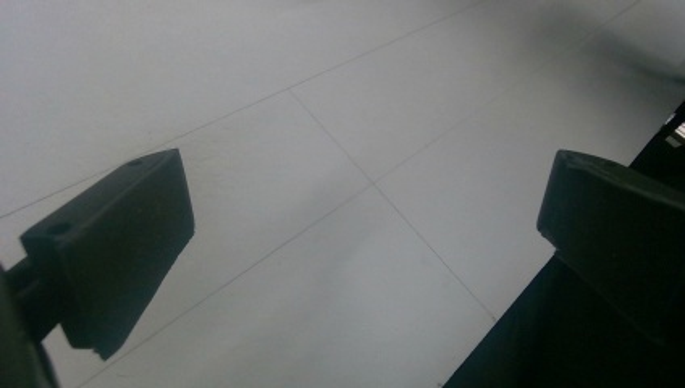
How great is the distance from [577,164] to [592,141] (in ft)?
0.88

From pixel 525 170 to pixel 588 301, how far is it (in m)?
0.10

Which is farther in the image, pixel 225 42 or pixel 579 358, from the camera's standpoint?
pixel 225 42

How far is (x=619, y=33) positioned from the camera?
378 millimetres

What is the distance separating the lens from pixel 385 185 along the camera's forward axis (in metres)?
0.23

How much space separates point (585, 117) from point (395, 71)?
17.3cm

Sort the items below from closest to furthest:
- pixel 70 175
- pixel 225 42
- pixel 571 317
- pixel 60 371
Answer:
pixel 60 371
pixel 70 175
pixel 571 317
pixel 225 42

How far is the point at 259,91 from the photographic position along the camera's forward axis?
0.24 meters

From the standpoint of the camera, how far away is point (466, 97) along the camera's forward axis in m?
0.28

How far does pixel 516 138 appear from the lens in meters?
0.27

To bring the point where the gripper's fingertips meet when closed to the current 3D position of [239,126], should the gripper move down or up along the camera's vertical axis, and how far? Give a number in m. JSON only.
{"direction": "up", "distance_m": 0.039}

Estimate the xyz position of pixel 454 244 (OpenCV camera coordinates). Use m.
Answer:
(0.070, 0.032, 0.218)

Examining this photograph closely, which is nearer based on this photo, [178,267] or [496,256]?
[178,267]

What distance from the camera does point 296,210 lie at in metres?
0.21

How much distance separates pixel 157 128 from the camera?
214 millimetres

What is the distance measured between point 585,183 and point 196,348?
16.8 cm

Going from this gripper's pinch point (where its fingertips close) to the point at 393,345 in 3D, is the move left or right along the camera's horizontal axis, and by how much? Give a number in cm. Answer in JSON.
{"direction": "right", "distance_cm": 2.2}

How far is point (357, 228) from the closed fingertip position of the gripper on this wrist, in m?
0.11

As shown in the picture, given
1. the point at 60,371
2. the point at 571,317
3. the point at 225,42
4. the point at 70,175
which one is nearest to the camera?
the point at 60,371

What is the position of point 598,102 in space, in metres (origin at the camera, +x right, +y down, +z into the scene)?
(0.231, -0.083, 0.314)

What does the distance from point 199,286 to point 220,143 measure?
89 mm

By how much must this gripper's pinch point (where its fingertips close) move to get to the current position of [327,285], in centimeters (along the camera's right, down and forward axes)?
(-1.3, 5.4, 8.3)

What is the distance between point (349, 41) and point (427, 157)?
0.12 metres

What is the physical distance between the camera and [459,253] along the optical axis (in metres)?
0.22

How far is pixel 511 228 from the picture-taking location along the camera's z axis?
0.23 meters

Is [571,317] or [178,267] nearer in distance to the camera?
[178,267]

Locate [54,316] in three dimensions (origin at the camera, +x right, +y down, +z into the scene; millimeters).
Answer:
(-46, 19, 55)
